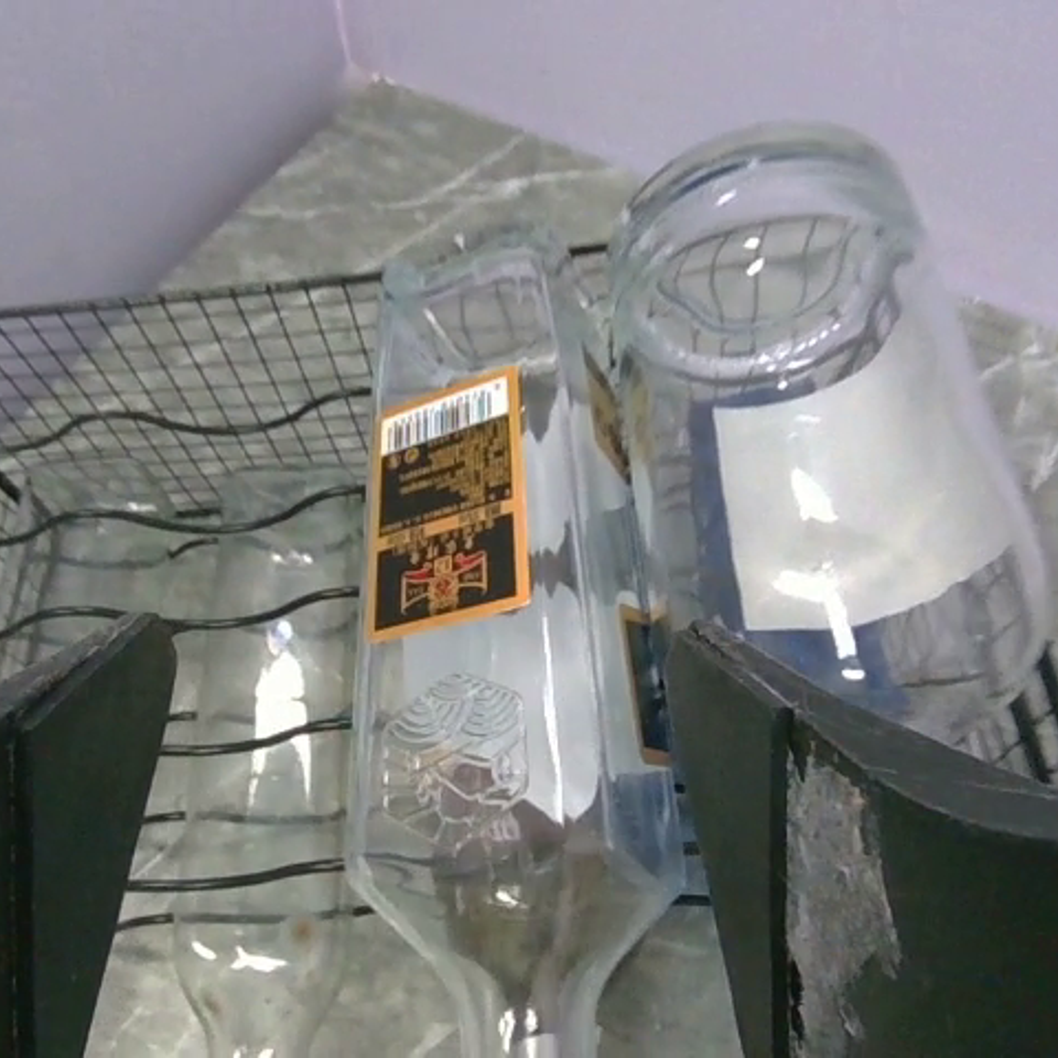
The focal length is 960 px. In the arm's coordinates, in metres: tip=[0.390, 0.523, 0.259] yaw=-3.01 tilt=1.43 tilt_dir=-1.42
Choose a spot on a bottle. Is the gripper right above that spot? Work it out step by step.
Bottle: at (512, 825)
Spot straight below the gripper: (471, 778)
Error right in the picture ≈ 0.008 m
Error up in the picture ≈ -0.010 m
Picture right, in the arm's axes = (cos(yaw), sin(yaw)) = (cos(-3.01), sin(-3.01)) = (-0.991, -0.131)
Picture up, in the arm's axes = (-sin(yaw), cos(yaw)) = (0.131, -0.991)
Move = error right × picture right + error up × picture up = 0.008 × (-0.991, -0.131) + (-0.010) × (0.131, -0.991) = (-0.009, 0.009) m
Goal = tip + move = (0.390, 0.523) + (-0.009, 0.009) = (0.381, 0.532) m
Distance to move = √((-0.009)² + 0.009²) = 0.013 m
Lined up (within 0.02 m)? 0.013 < 0.02, so yes
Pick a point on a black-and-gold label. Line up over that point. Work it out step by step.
Black-and-gold label: at (448, 527)
Spot straight below the gripper: (471, 778)
Error right in the picture ≈ -0.006 m
Error up in the picture ≈ 0.063 m
Picture right, in the arm's axes = (cos(yaw), sin(yaw)) = (cos(-3.01), sin(-3.01)) = (-0.991, -0.131)
Picture up, in the arm's axes = (-sin(yaw), cos(yaw)) = (0.131, -0.991)
Move = error right × picture right + error up × picture up = -0.006 × (-0.991, -0.131) + 0.063 × (0.131, -0.991) = (0.014, -0.062) m
Goal = tip + move = (0.390, 0.523) + (0.014, -0.062) = (0.404, 0.461) m
Distance to move = √(0.014² + (-0.062)²) = 0.064 m
Lined up before moving (within 0.02 m)? 0.064 ≥ 0.02, so no
